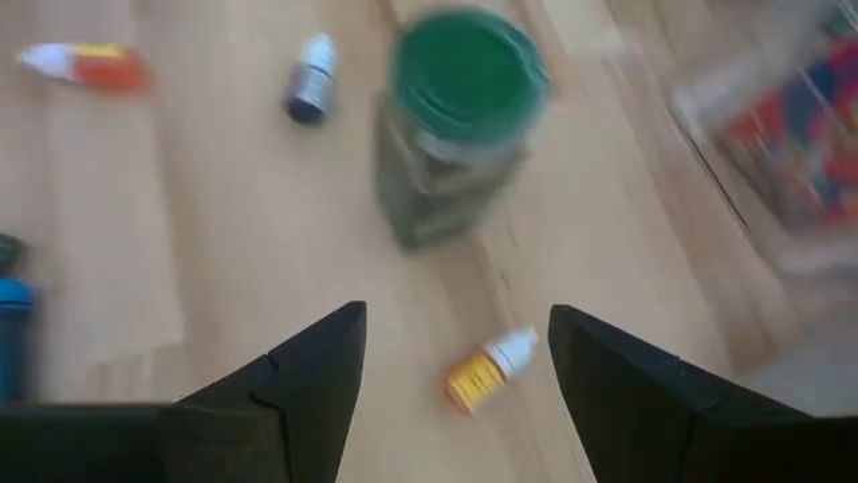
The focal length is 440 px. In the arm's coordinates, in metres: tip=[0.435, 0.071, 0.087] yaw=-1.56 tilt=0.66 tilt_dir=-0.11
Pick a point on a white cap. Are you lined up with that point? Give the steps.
White cap: pixel (511, 349)
Spot straight below the gripper: (429, 345)
Offset right in the image ~ 0.035 m
Offset up in the image ~ -0.002 m
Image right, in the arm's axes = (cos(yaw), sin(yaw)) = (cos(-1.56), sin(-1.56)) = (0.011, -1.000)
Image up, in the arm's axes = (-sin(yaw), cos(yaw)) = (1.000, 0.011)
Move = offset right * image right + offset up * image up = 0.035 * (0.011, -1.000) + (-0.002) * (1.000, 0.011) = (-0.002, -0.035) m
Target = tip + move = (0.435, 0.071) + (-0.002, -0.035) = (0.433, 0.036) m
Distance to move = sqrt((-0.002)**2 + (-0.035)**2) = 0.035 m
Lined up (within 0.02 m)? 0.035 >= 0.02, so no
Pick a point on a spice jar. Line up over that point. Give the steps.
Spice jar: pixel (463, 99)
Spot straight below the gripper: (429, 345)
Offset right in the image ~ -0.001 m
Offset up in the image ~ 0.057 m
Image right, in the arm's axes = (cos(yaw), sin(yaw)) = (cos(-1.56), sin(-1.56)) = (0.011, -1.000)
Image up, in the arm's axes = (-sin(yaw), cos(yaw)) = (1.000, 0.011)
Move = offset right * image right + offset up * image up = -0.001 * (0.011, -1.000) + 0.057 * (1.000, 0.011) = (0.057, 0.002) m
Target = tip + move = (0.435, 0.071) + (0.057, 0.002) = (0.492, 0.073) m
Distance to move = sqrt(0.057**2 + 0.002**2) = 0.057 m
Lined up before the move (within 0.02 m)? 0.057 >= 0.02, so no
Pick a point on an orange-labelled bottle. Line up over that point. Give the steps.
Orange-labelled bottle: pixel (105, 66)
Spot straight below the gripper: (429, 345)
Offset right in the image ~ -0.158 m
Offset up in the image ~ 0.127 m
Image right, in the arm's axes = (cos(yaw), sin(yaw)) = (cos(-1.56), sin(-1.56)) = (0.011, -1.000)
Image up, in the arm's axes = (-sin(yaw), cos(yaw)) = (1.000, 0.011)
Move = offset right * image right + offset up * image up = -0.158 * (0.011, -1.000) + 0.127 * (1.000, 0.011) = (0.125, 0.159) m
Target = tip + move = (0.435, 0.071) + (0.125, 0.159) = (0.560, 0.230) m
Distance to move = sqrt(0.125**2 + 0.159**2) = 0.202 m
Lined up before the move (within 0.02 m)? 0.202 >= 0.02, so no
